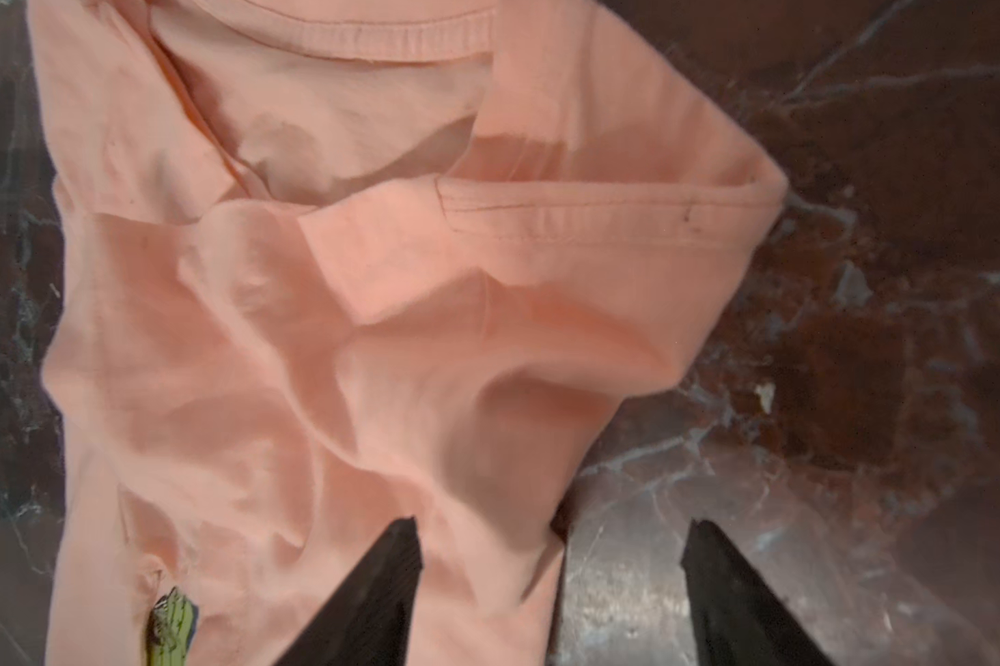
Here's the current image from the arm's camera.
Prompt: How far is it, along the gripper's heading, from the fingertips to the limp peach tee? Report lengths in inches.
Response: Close to 2.4 inches.

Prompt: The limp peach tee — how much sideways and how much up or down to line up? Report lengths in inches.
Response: About 1.3 inches to the left and 1.7 inches up.

